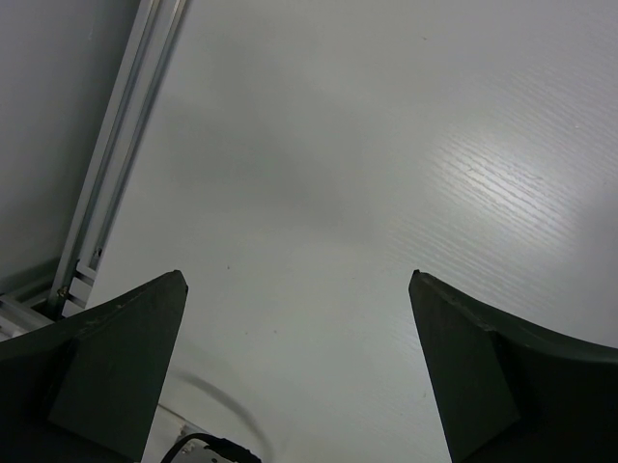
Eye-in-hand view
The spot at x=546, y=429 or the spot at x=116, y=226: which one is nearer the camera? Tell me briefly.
That's the spot at x=546, y=429.
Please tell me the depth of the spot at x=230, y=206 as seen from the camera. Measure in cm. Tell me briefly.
The depth is 31.0 centimeters.
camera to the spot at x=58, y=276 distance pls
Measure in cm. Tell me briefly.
Its depth is about 39.8 centimeters.
